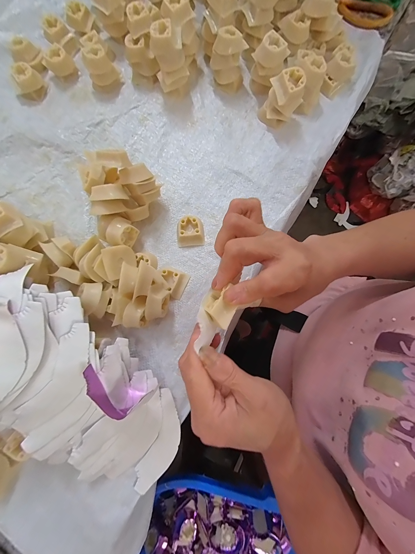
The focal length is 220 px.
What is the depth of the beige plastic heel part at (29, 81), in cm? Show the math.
Opposite edges: (26, 63), (26, 98)
Physical size: about 5.7 cm
Size in the image = 98 - 63 = 35 px
Depth = focal length * physical size / size in the image = 220 * 5.7 / 35 = 35.8 cm
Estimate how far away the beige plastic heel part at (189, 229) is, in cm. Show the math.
Opposite edges: (190, 215), (190, 246)
Physical size: about 4.4 cm
Size in the image = 246 - 215 = 31 px
Depth = focal length * physical size / size in the image = 220 * 4.4 / 31 = 31.2 cm
